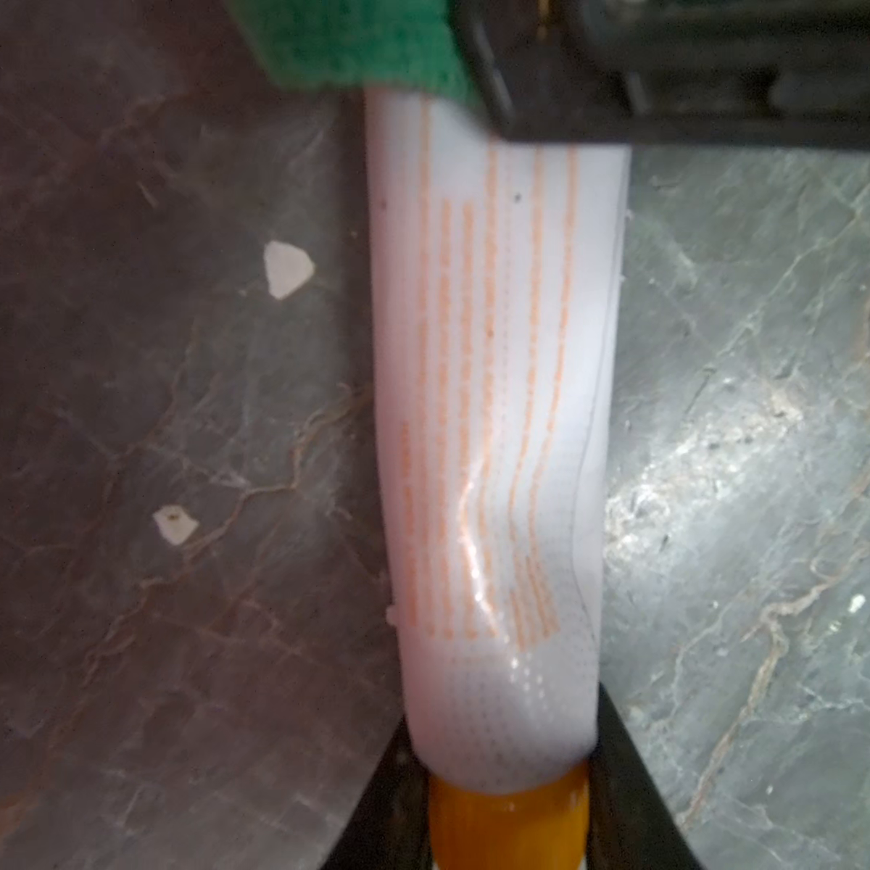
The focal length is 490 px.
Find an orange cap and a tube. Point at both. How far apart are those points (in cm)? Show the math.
Orange cap: at (491, 831), depth ≈ 6.8 cm
Tube: at (496, 219), depth ≈ 6.5 cm
Difference across the image ≈ 7.9 cm
Depth difference = 6.8 - 6.5 = 0.3 cm
Distance = sqrt(difference across the image^2 + depth difference^2) = sqrt(7.9^2 + 0.3^2) = 7.9 cm
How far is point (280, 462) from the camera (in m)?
0.090
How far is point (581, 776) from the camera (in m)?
0.072
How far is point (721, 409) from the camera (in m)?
0.095
